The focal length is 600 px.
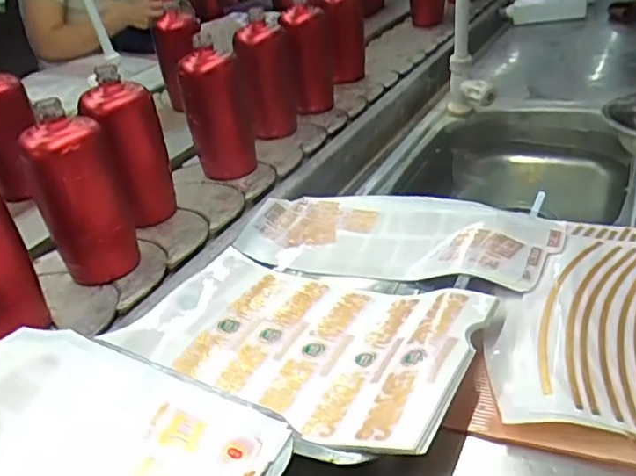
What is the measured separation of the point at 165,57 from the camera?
1132mm

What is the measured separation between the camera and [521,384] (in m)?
0.44

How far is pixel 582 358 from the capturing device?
0.46 metres

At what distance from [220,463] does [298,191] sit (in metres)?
0.46

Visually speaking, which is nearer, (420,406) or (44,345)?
(420,406)

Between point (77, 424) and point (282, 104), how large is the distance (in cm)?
68.5

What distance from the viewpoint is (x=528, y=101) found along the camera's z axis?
3.325 feet

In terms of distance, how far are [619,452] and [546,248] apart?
24.2cm

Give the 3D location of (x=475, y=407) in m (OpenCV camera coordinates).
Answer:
(0.117, 0.127, 0.446)

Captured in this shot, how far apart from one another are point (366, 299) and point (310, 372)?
0.11 meters

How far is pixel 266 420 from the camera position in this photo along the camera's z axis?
1.268 ft

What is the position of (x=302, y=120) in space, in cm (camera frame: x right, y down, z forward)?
(-2.8, -21.2, 109.0)

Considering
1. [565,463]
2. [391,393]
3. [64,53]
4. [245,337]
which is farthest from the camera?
[64,53]

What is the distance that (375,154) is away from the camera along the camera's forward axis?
1007 millimetres

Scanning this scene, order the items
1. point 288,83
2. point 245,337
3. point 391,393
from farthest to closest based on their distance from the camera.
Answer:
point 288,83 > point 245,337 > point 391,393

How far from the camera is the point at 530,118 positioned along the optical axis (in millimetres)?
1006

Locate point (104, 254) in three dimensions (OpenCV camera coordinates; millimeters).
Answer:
(-229, 17, 657)

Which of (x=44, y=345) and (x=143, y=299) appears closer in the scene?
(x=44, y=345)

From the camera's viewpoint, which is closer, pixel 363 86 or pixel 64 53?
pixel 363 86

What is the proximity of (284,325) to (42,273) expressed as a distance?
1.034 feet

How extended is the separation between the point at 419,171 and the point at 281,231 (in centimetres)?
37.3

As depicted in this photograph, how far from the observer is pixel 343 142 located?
2.906 ft

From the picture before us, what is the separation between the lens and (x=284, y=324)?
57.1 cm
